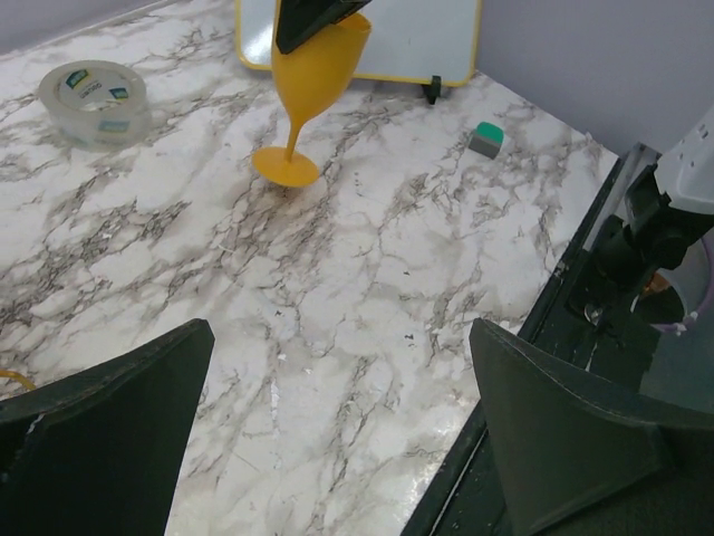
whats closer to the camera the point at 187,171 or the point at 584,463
The nearer to the camera, of the point at 187,171 and the point at 584,463, is the point at 584,463.
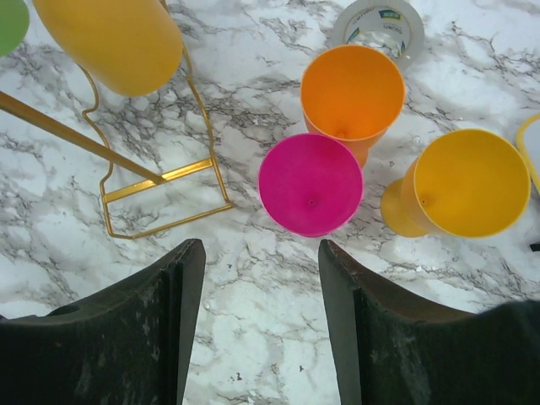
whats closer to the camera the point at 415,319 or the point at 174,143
The nearer to the camera, of the point at 415,319 and the point at 174,143, is the point at 415,319.
